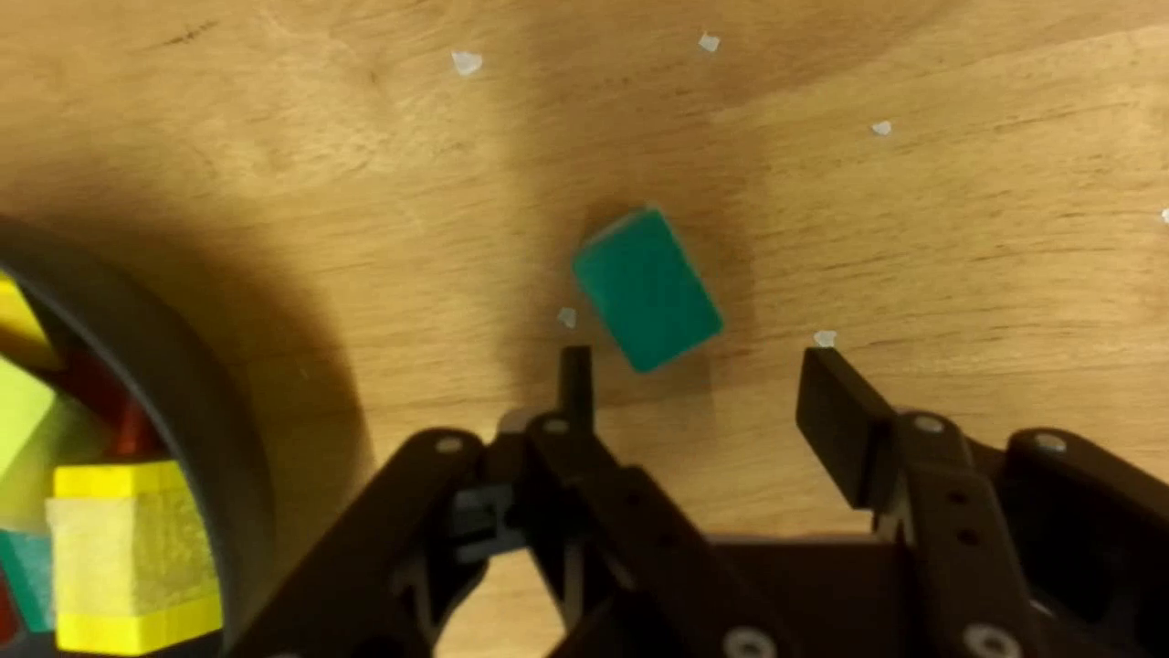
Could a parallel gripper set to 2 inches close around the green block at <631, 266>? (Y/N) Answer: Y.
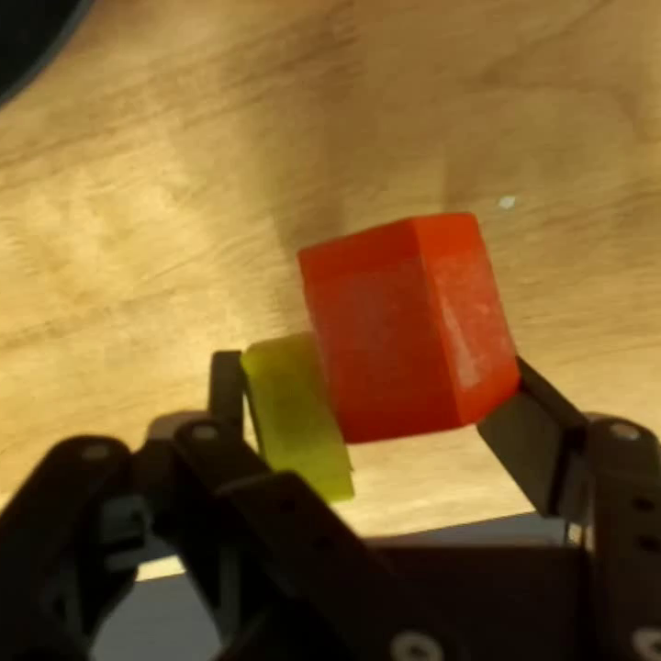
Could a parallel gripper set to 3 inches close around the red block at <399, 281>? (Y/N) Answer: Y.
